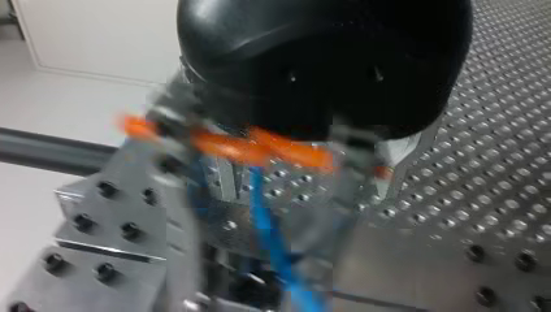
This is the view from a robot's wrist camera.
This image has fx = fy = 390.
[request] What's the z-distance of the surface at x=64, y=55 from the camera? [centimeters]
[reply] 161.4 centimeters
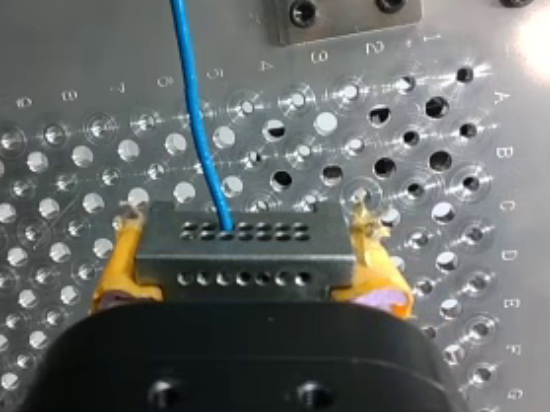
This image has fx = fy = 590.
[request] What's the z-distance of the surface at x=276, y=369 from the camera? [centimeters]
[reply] 7.6 centimeters
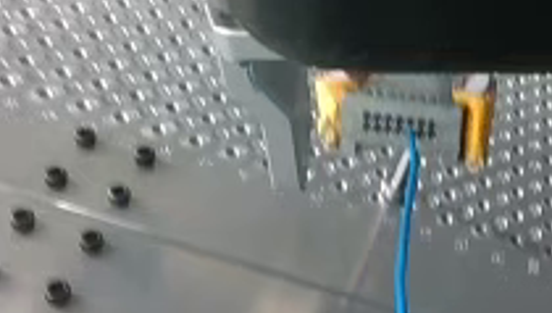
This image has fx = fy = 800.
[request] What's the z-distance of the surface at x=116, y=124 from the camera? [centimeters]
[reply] 42.8 centimeters
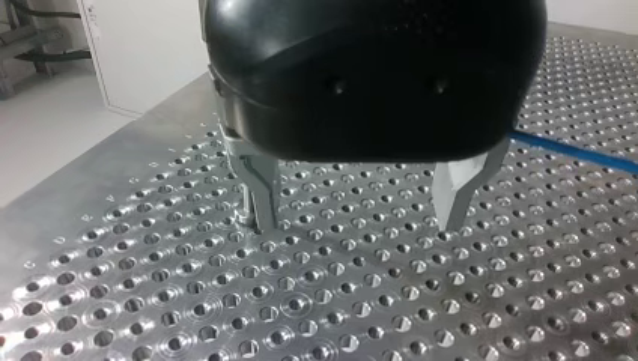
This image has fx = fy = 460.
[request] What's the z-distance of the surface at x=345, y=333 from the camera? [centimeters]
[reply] 21.3 centimeters
